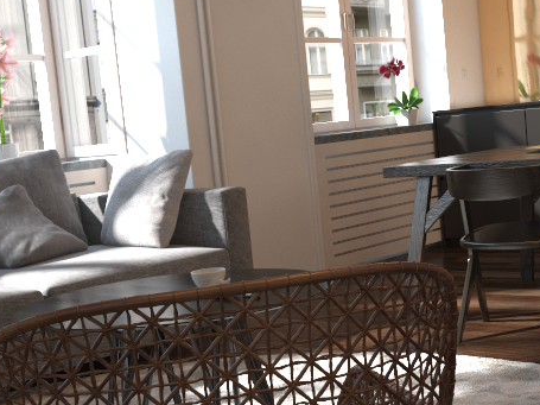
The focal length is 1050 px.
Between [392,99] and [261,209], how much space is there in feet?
159

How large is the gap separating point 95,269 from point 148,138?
138cm

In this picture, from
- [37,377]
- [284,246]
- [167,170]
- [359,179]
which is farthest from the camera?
[359,179]

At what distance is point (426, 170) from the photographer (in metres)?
4.30

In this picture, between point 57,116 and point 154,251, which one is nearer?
point 154,251

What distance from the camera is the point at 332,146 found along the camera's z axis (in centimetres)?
591

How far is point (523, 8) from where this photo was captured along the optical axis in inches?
273

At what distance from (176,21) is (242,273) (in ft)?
7.32

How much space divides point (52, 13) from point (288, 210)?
1.63 metres

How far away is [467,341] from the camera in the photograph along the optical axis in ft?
13.2

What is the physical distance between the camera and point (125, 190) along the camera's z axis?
4.59 metres

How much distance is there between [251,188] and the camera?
5405mm

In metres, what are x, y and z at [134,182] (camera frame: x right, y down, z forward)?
(-0.59, -0.09, 4.58)

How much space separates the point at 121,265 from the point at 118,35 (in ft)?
5.45

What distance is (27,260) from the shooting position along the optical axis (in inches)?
164

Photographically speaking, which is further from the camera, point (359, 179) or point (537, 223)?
point (359, 179)

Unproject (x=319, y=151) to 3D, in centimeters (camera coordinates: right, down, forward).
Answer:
(28, -28, 582)

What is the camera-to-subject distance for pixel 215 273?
2.71 meters

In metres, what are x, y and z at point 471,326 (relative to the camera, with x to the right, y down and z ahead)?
(0.83, 0.51, 4.30)

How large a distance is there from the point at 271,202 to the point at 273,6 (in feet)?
3.39

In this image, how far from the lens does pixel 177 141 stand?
202 inches

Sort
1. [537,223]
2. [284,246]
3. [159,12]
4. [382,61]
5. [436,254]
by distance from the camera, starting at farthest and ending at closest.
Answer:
[382,61] → [436,254] → [284,246] → [159,12] → [537,223]
